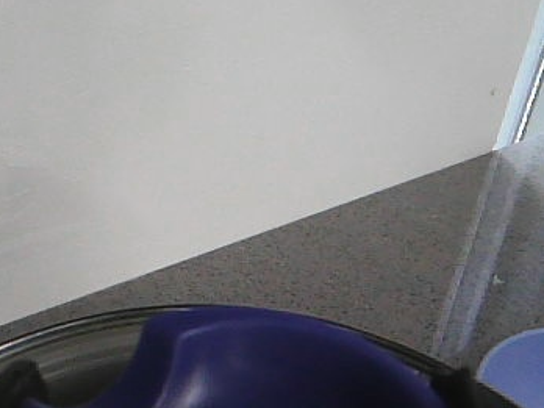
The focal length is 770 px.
measured depth of the spot at pixel (199, 168) (metres): 0.49
measured depth of the spot at pixel (108, 279) (metres): 0.48
measured depth of the spot at pixel (17, 277) (metres): 0.43
measured depth of the spot at pixel (430, 130) (metres): 0.66
measured depth of the spot at pixel (386, 152) (metres): 0.63
measured depth of the spot at pixel (77, 161) (metres): 0.42
